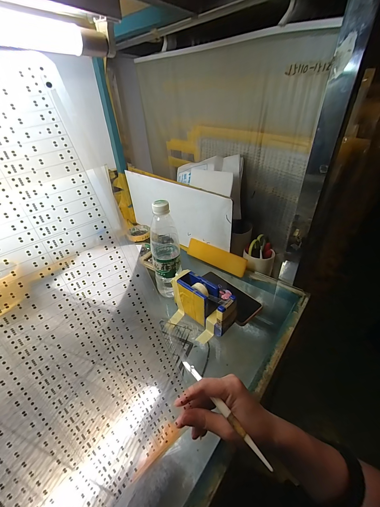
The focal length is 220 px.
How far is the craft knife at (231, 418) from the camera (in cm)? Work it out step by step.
Opposite edges: (186, 361), (273, 472)
Real size across the view ≈ 18.0 cm
Apparent size = √((273 − 186)² + (472 − 361)²) = 141 px
Depth = focal length × real size / apparent size = 220 × 18.0 / 141 = 28.1 cm
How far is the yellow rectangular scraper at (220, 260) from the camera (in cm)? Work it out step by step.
Opposite edges: (188, 246), (245, 269)
Real size across the view ≈ 17.7 cm
Apparent size = √((245 − 188)² + (269 − 246)²) = 61 px
Depth = focal length × real size / apparent size = 220 × 17.7 / 61 = 63.8 cm
